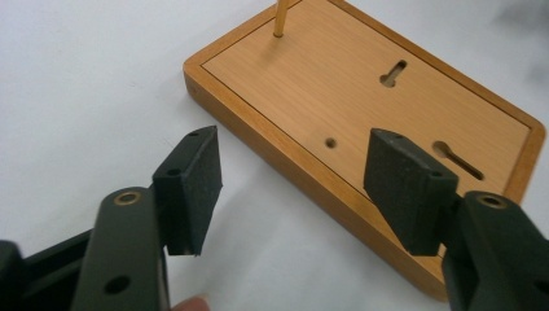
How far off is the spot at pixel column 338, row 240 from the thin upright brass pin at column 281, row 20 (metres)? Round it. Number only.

0.12

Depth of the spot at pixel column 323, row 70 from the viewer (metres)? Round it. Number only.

0.16

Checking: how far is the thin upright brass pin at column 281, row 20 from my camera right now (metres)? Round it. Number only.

0.16

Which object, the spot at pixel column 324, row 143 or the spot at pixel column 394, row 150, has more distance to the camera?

spot at pixel column 324, row 143

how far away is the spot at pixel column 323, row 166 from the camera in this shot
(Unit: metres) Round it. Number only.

0.13

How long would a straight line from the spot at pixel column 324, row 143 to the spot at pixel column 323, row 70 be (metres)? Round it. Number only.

0.05

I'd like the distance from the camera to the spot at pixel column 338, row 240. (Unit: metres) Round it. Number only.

0.14

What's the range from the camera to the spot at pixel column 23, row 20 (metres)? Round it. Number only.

0.17

